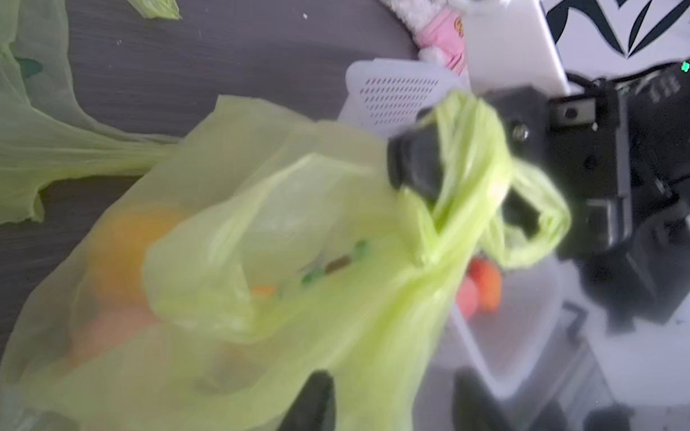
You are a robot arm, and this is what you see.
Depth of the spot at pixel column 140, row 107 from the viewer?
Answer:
0.345 metres
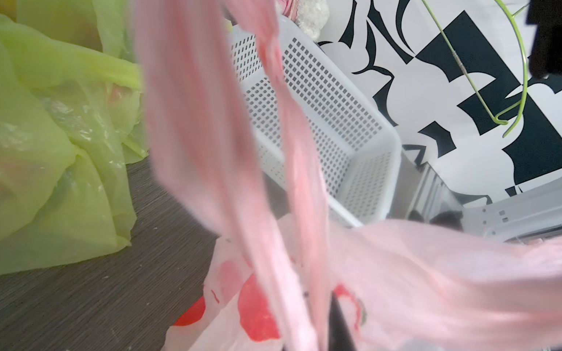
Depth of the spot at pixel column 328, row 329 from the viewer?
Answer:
0.068 metres
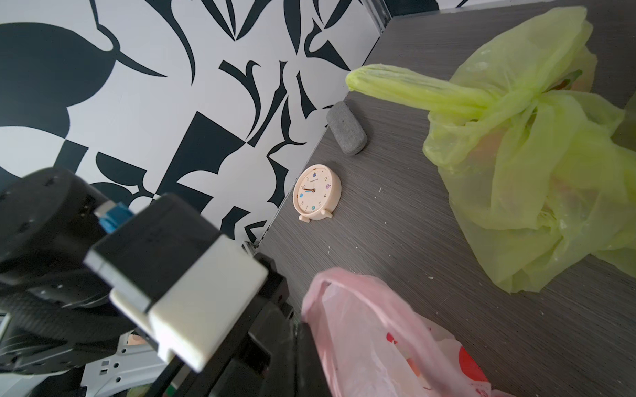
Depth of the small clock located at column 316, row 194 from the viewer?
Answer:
0.549 metres
